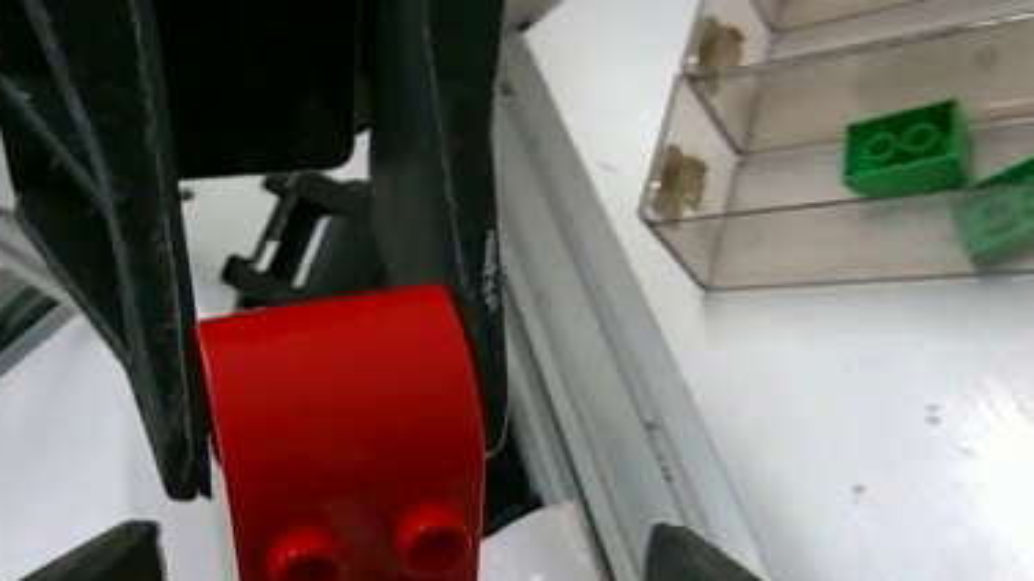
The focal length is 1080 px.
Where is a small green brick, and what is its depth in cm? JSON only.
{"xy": [903, 154], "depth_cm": 46.3}
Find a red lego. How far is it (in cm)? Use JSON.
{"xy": [349, 445], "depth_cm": 12.7}
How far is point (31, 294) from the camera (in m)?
0.994
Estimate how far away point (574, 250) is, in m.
0.590
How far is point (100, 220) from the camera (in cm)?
17.2
